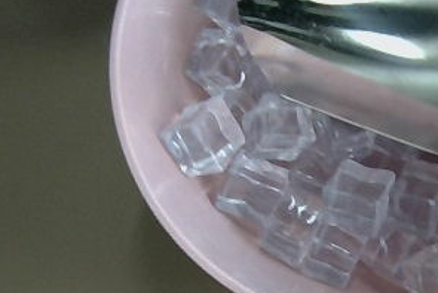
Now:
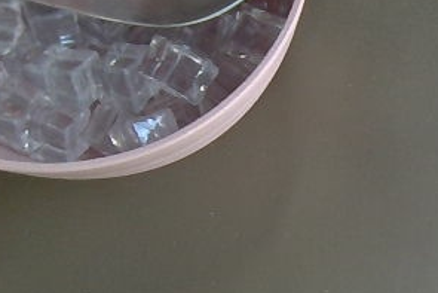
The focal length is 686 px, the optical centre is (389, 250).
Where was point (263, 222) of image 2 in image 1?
out of view
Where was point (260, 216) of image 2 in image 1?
out of view
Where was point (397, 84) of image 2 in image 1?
out of view
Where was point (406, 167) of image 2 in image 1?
out of view
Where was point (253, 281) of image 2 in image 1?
out of view
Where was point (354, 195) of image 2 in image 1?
out of view
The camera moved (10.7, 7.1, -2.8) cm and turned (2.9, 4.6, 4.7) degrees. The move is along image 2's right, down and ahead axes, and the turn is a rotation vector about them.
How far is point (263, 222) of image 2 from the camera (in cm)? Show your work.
Match in image 1: out of view, so can't triangulate
Estimated depth ≈ 35.3 cm
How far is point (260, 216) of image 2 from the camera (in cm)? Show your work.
Match in image 1: out of view, so can't triangulate
Estimated depth ≈ 35.4 cm
